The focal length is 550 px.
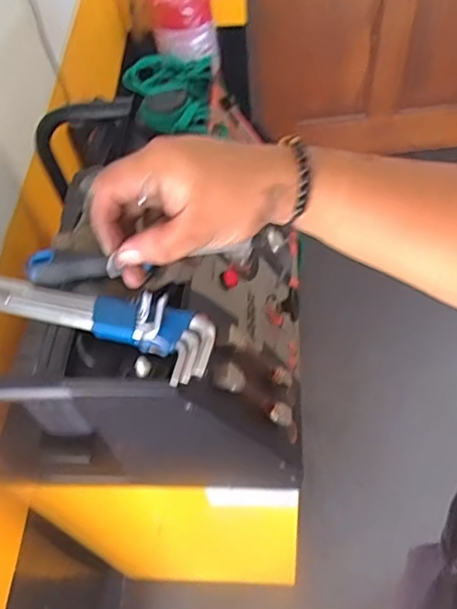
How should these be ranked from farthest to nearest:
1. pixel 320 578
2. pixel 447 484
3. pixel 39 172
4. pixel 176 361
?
1. pixel 447 484
2. pixel 320 578
3. pixel 39 172
4. pixel 176 361

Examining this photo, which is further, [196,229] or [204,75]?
[204,75]

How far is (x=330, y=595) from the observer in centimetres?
116.8

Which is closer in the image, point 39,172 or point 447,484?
point 39,172

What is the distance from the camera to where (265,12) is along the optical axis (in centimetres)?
145.4

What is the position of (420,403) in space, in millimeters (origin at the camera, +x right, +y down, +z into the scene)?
(488, 252, 1384)

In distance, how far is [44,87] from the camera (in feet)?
2.87

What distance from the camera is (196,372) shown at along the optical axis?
423mm

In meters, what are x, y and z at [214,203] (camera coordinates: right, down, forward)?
(-0.008, -0.061, 0.333)

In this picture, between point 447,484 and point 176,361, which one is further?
point 447,484

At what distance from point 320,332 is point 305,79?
2.644ft

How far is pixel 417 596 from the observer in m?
0.52

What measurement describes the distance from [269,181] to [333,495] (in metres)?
1.06

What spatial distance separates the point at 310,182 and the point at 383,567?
3.685 feet

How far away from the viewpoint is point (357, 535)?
1.22 meters

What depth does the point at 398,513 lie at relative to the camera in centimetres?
127.1

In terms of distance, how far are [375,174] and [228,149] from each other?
3.75 inches

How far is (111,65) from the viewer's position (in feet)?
4.70

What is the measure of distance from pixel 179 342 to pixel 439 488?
1105 mm

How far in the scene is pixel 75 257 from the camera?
18.34 inches

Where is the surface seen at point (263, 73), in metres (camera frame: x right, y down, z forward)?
(0.100, -0.659, 1.584)

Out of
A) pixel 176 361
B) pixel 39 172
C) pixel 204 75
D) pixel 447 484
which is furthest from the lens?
pixel 447 484

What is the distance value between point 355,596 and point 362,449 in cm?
31.8
